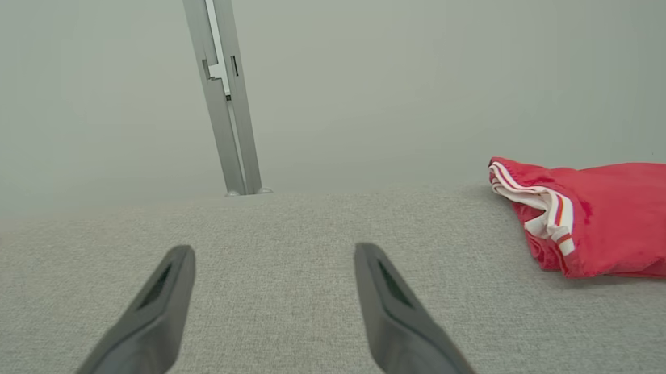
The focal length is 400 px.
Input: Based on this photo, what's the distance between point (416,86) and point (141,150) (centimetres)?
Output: Around 54.0 centimetres, point to point.
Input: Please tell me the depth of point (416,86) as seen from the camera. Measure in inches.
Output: It's about 29.5 inches away.
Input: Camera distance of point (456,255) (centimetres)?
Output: 33.3 centimetres, roughly.
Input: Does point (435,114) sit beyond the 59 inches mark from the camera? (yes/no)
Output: No
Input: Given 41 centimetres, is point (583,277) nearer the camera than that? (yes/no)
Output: Yes
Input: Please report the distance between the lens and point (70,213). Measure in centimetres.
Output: Roughly 48.8 centimetres from the viewpoint.
